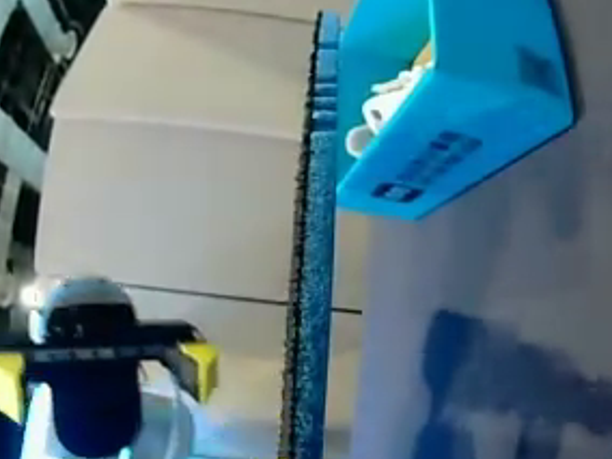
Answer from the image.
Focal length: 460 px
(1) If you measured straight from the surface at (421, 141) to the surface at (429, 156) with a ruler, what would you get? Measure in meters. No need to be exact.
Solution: 0.04 meters
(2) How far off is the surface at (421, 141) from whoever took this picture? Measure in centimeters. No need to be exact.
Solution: 43 centimeters
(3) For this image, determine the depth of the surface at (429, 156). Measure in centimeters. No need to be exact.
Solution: 46 centimeters
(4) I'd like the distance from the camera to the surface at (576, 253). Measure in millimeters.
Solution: 322 millimeters
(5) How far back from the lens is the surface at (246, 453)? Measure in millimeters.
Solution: 1801 millimeters
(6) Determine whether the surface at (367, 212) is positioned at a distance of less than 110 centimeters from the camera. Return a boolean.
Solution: true
